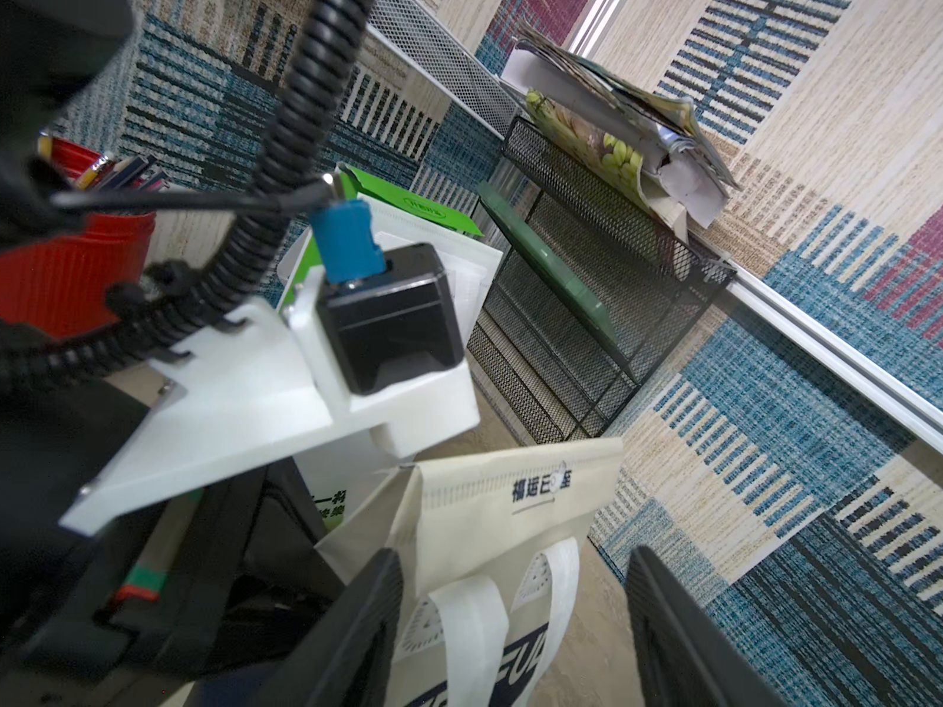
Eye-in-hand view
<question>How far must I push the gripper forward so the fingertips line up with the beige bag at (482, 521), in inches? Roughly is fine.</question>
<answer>1 inch.</answer>
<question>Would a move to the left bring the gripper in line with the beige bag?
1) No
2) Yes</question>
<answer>2</answer>
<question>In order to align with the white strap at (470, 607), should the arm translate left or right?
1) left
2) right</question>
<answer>1</answer>
